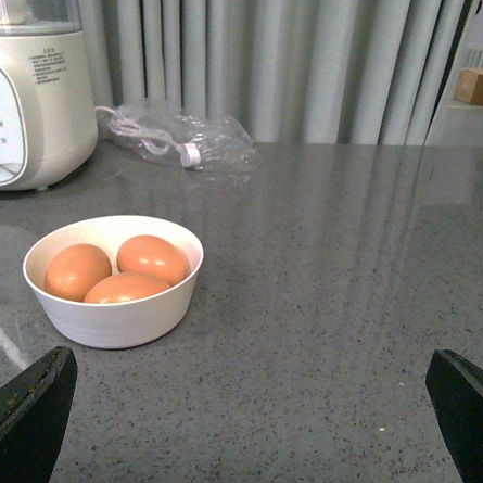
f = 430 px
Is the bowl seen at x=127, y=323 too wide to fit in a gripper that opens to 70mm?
Yes
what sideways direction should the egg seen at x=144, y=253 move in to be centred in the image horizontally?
Right
